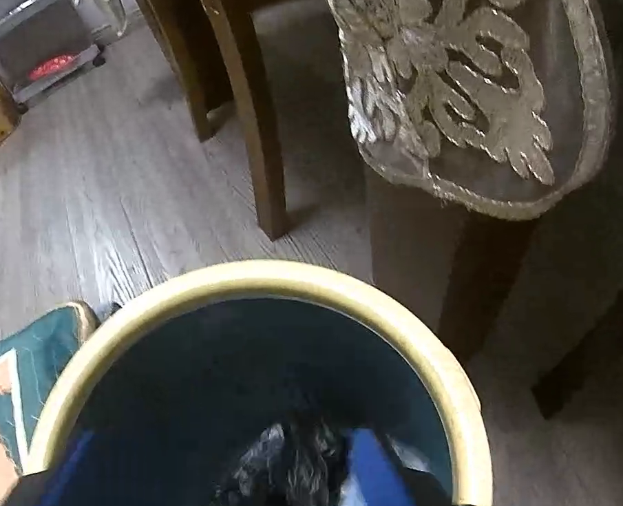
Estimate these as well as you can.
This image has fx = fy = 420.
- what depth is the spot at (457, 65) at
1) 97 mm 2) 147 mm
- 2
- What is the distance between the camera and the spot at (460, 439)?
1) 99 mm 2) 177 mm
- 2
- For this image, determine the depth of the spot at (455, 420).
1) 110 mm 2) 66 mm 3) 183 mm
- 3
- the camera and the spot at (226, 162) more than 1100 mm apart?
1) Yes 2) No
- 2
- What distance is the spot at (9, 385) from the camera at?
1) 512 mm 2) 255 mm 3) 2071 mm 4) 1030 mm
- 2
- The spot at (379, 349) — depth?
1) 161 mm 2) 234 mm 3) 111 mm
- 2
